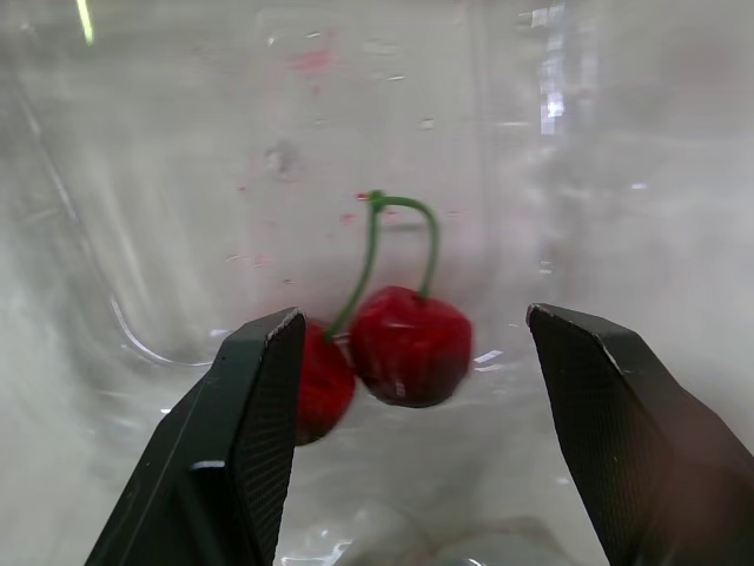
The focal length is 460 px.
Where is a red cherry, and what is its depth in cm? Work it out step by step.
Location: (409, 341)
Opposite edges: (351, 328), (466, 372)
Apparent size = sqrt((466 - 351)^2 + (372 - 328)^2) = 123 px
True size: about 3.2 cm
Depth = focal length * true size / apparent size = 460 * 3.2 / 123 = 12.0 cm
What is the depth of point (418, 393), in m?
0.115
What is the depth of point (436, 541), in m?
0.169
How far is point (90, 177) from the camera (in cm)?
10.5
